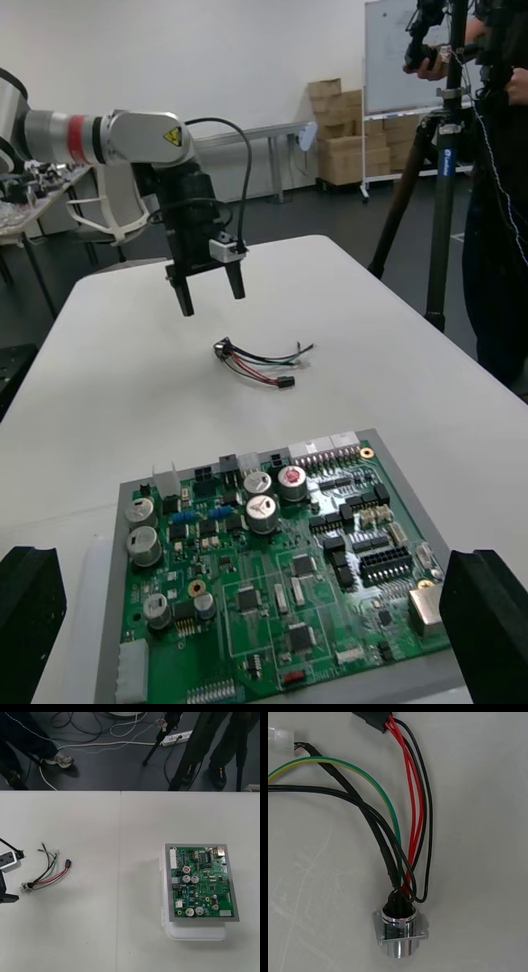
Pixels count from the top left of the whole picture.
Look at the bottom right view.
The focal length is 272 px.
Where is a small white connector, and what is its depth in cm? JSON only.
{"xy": [275, 738], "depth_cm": 16.8}
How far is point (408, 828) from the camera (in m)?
0.180
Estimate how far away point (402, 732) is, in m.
0.175
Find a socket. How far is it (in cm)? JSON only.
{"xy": [402, 927], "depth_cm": 15.7}
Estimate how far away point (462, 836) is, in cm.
18.3
